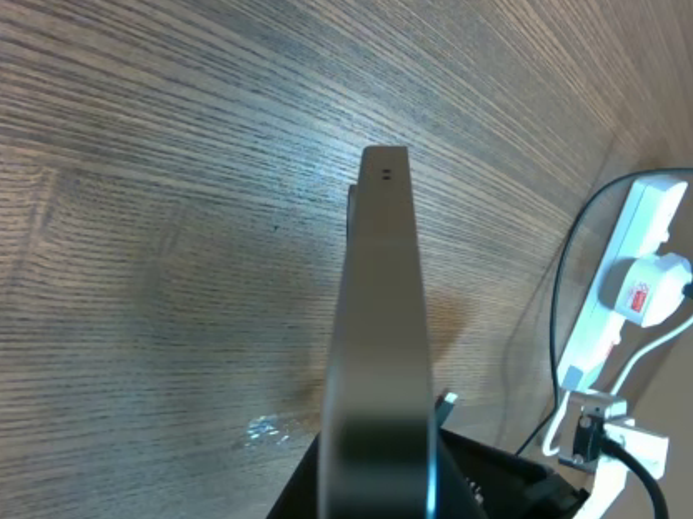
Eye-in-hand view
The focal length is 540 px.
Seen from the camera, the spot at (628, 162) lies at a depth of 14.8 in.
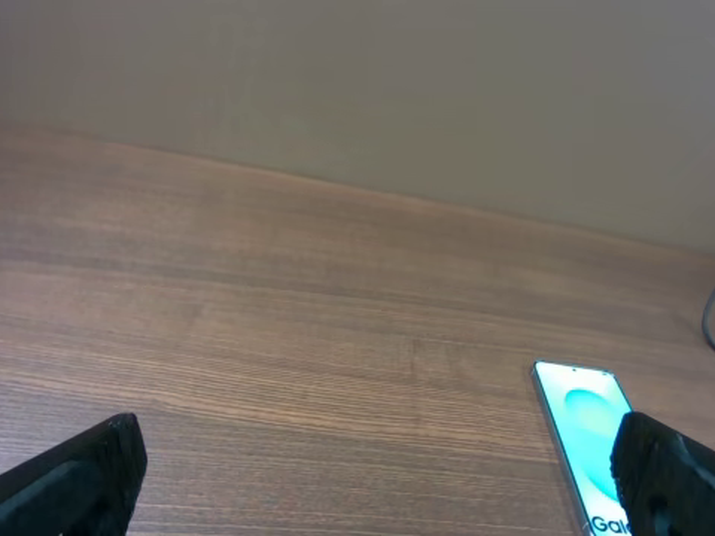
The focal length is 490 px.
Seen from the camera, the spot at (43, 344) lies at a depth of 12.5 in.
